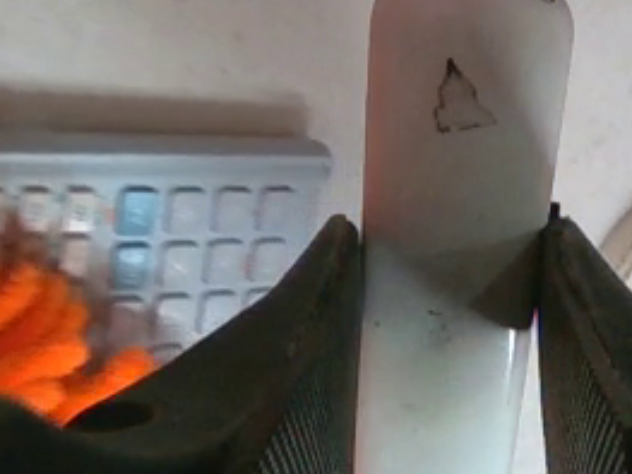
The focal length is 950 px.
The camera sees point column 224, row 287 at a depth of 22.8 cm.
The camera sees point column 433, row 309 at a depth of 14.6 cm.
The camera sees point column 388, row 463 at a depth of 15.8 cm.
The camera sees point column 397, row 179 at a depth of 14.0 cm.
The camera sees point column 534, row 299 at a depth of 14.7 cm.
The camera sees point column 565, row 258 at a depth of 12.0 cm.
